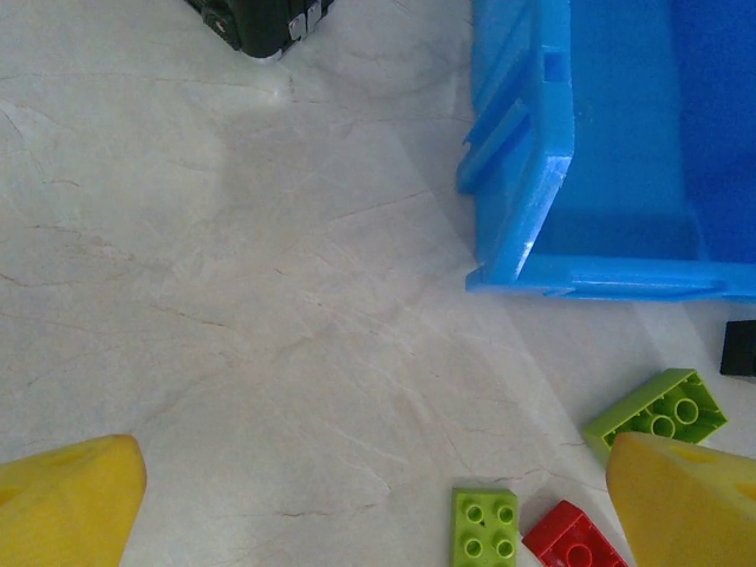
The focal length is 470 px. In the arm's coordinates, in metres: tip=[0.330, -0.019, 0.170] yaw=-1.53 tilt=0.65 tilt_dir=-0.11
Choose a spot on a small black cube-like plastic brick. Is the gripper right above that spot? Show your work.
Small black cube-like plastic brick: at (738, 353)
Going straight down, the gripper lands at: (341, 406)
Gap right in the image ≈ 0.218 m
Gap up in the image ≈ 0.025 m
Image right, in the arm's axes = (cos(yaw), sin(yaw)) = (cos(-1.53), sin(-1.53)) = (0.041, -0.999)
Image up, in the arm's axes = (-sin(yaw), cos(yaw)) = (0.999, 0.041)
Move = gap right × image right + gap up × image up = 0.218 × (0.041, -0.999) + 0.025 × (0.999, 0.041) = (0.034, -0.217) m
Goal = tip + move = (0.330, -0.019) + (0.034, -0.217) = (0.364, -0.236) m
Length of the move = √(0.034² + (-0.217)²) = 0.220 m
Lined up (within 0.02 m)? 0.220 ≥ 0.02, so no
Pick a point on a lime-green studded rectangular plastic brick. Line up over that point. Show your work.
Lime-green studded rectangular plastic brick: at (484, 514)
Going straight down, the gripper lands at: (341, 406)
Gap right in the image ≈ 0.071 m
Gap up in the image ≈ -0.054 m
Image right, in the arm's axes = (cos(yaw), sin(yaw)) = (cos(-1.53), sin(-1.53)) = (0.041, -0.999)
Image up, in the arm's axes = (-sin(yaw), cos(yaw)) = (0.999, 0.041)
Move = gap right × image right + gap up × image up = 0.071 × (0.041, -0.999) + (-0.054) × (0.999, 0.041) = (-0.051, -0.073) m
Goal = tip + move = (0.330, -0.019) + (-0.051, -0.073) = (0.279, -0.092) m
Length of the move = √((-0.051)² + (-0.073)²) = 0.089 m
Lined up before moving (within 0.02 m)? 0.089 ≥ 0.02, so no
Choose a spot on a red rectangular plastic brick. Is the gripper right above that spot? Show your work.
Red rectangular plastic brick: at (565, 540)
Going straight down, the gripper lands at: (341, 406)
Gap right in the image ≈ 0.107 m
Gap up in the image ≈ -0.064 m
Image right, in the arm's axes = (cos(yaw), sin(yaw)) = (cos(-1.53), sin(-1.53)) = (0.041, -0.999)
Image up, in the arm's axes = (-sin(yaw), cos(yaw)) = (0.999, 0.041)
Move = gap right × image right + gap up × image up = 0.107 × (0.041, -0.999) + (-0.064) × (0.999, 0.041) = (-0.060, -0.110) m
Goal = tip + move = (0.330, -0.019) + (-0.060, -0.110) = (0.270, -0.129) m
Length of the move = √((-0.060)² + (-0.110)²) = 0.125 m
Lined up (within 0.02 m)? 0.125 ≥ 0.02, so no
